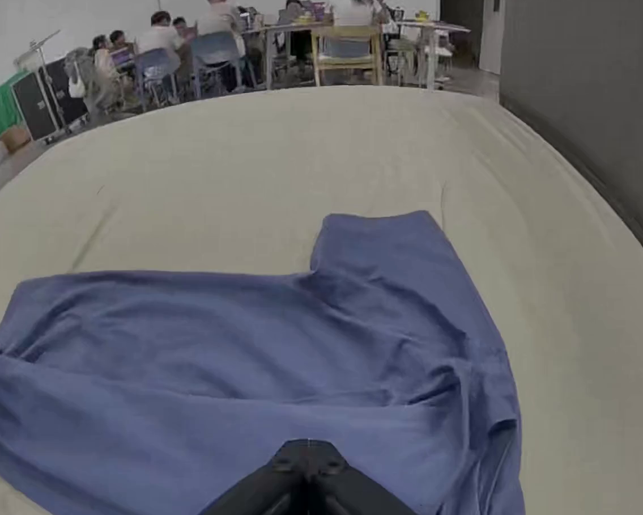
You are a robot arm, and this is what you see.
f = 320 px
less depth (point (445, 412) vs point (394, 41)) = Point (445, 412).
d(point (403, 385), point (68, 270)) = 49cm.
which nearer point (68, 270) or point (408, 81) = Point (68, 270).
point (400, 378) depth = 25cm.
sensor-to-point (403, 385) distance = 24cm.
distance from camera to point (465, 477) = 18cm.
